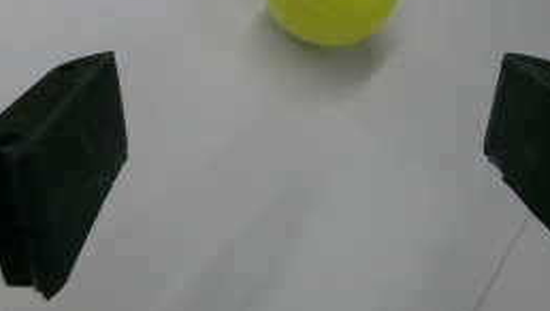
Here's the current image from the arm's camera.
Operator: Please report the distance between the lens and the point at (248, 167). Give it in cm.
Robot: The point at (248, 167) sits about 19.6 centimeters away.
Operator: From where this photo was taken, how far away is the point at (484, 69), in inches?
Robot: Its depth is about 9.7 inches.
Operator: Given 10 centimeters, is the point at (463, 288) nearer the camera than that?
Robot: No.
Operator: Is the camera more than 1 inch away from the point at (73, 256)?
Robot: Yes.
